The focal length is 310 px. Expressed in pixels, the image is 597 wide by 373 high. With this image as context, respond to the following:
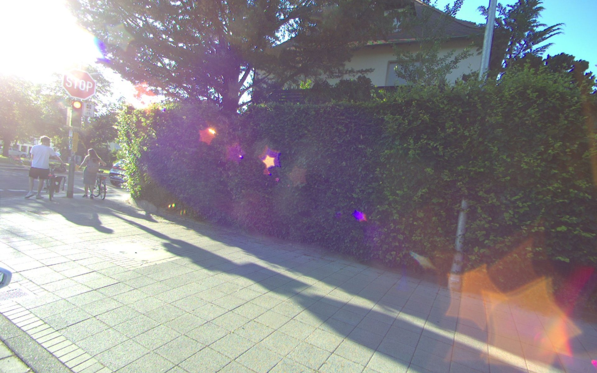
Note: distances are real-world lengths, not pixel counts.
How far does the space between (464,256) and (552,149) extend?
72.0 inches

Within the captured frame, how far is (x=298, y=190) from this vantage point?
6168 millimetres

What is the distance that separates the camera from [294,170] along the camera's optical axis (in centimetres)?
620

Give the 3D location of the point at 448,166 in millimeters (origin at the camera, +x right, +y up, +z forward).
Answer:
(2322, 434, 4795)

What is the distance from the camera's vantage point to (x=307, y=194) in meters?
6.07

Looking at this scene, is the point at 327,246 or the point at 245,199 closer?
the point at 327,246

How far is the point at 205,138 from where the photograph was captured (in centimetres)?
728

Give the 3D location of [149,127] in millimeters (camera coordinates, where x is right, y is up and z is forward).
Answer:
(-4078, 1750, 8327)

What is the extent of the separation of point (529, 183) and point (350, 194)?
265 cm

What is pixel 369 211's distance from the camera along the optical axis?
5509 mm

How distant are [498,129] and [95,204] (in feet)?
34.1

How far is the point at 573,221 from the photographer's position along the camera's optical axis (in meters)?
3.93

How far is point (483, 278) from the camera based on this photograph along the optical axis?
15.2ft

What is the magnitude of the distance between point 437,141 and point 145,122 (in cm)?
733

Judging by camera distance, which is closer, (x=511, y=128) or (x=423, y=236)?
(x=511, y=128)

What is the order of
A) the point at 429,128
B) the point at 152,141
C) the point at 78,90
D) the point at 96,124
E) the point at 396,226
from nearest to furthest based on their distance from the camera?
the point at 429,128
the point at 396,226
the point at 152,141
the point at 78,90
the point at 96,124

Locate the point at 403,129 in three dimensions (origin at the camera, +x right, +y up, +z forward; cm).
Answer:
(171, 104, 505)

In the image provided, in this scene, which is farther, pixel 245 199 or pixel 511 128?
pixel 245 199

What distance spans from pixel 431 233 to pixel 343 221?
1.53 metres

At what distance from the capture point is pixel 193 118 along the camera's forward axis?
7445mm

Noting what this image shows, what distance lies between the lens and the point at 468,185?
4.69 meters

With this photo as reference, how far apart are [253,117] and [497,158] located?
461 centimetres

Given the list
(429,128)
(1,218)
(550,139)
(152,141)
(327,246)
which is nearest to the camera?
(550,139)
